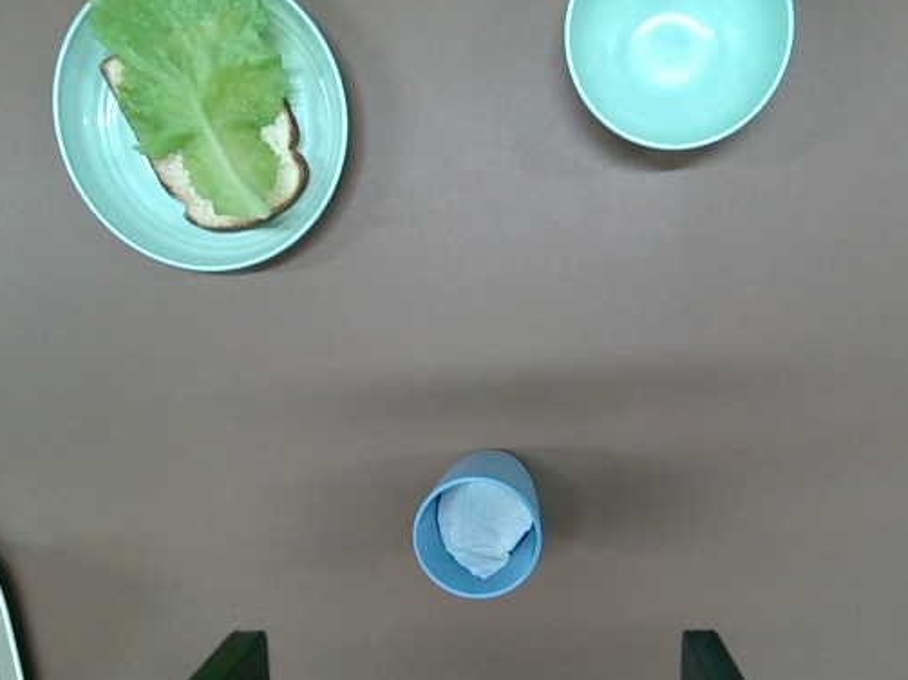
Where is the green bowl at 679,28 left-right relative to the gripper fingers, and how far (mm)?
right: 112mm
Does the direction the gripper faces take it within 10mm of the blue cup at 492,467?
no
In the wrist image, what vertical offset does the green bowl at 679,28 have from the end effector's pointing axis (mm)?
up: 265mm
